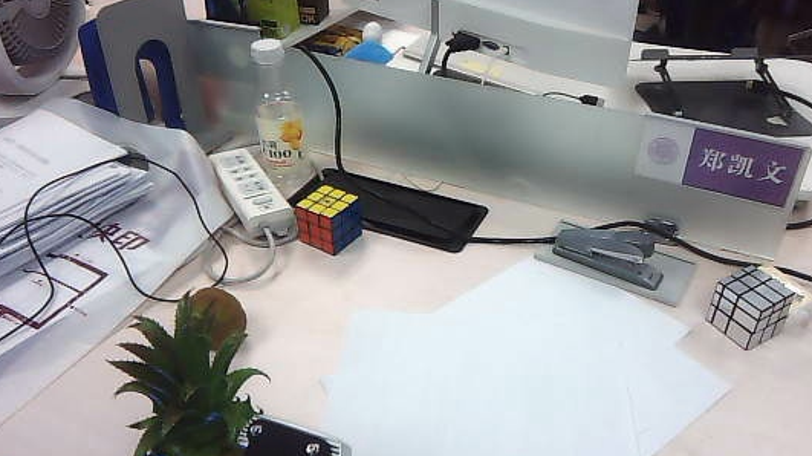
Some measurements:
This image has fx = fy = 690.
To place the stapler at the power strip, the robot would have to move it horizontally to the left in the image.
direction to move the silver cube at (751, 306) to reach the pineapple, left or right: left
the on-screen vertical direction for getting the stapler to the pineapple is down
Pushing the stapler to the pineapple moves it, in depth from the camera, closer
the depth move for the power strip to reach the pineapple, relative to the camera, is closer
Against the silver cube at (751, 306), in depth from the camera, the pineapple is closer.
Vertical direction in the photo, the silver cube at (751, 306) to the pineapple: down.
